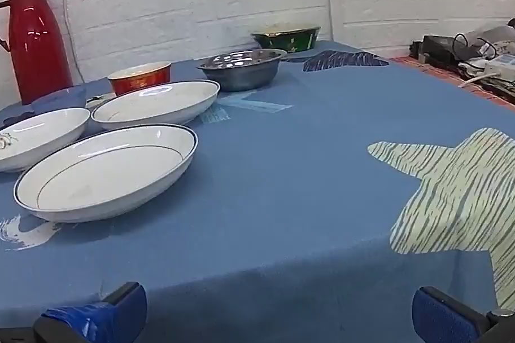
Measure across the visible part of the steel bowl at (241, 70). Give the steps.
Physical size ≈ 11.2 cm
Opposite edges: (204, 75), (277, 67)
Size in pixels = √((277 - 204)² + (75 - 67)²) = 73 px
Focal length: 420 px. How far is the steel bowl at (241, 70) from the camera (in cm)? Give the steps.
Distance = focal length × physical size / size in pixels = 420 × 11.2 / 73 = 64.4 cm
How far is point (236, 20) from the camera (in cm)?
101.9
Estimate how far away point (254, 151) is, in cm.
41.3
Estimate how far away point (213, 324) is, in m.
0.248
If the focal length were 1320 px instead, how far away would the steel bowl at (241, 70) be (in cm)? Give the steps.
Distance = focal length × physical size / size in pixels = 1320 × 11.2 / 73 = 202.5 cm
